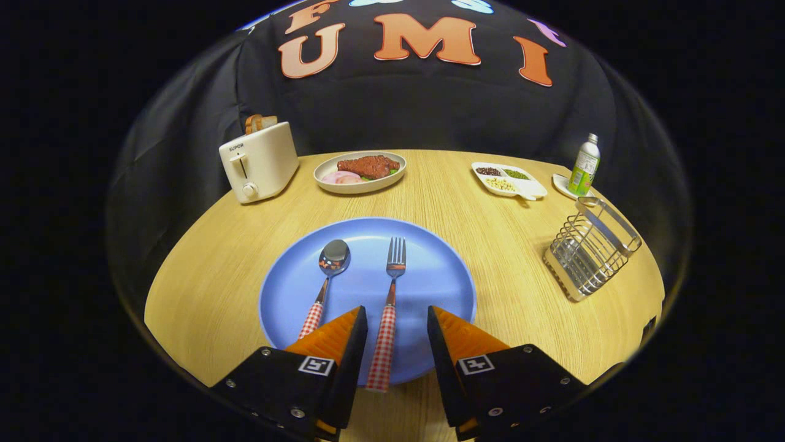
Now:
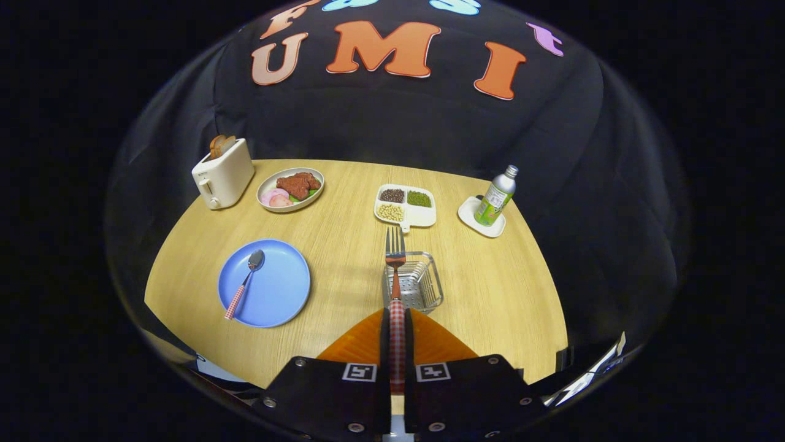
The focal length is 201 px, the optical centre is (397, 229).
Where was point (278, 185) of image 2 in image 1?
[341, 168]
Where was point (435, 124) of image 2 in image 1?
[494, 109]
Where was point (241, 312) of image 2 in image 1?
hidden
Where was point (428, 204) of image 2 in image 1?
[527, 178]
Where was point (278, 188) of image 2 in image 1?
[342, 171]
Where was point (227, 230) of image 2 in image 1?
[269, 225]
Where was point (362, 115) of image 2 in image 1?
[419, 101]
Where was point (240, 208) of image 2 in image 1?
[287, 198]
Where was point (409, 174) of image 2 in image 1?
[485, 157]
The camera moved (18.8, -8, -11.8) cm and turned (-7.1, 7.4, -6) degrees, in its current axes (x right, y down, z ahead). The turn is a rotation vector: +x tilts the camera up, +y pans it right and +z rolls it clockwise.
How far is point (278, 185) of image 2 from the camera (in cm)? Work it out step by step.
Match in image 1: (341, 168)
Lens distortion: too large to triangulate
Estimated depth ~ 50.3 cm
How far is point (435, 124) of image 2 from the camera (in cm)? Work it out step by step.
Match in image 1: (494, 109)
Lens distortion: too large to triangulate
Estimated depth ~ 62.2 cm
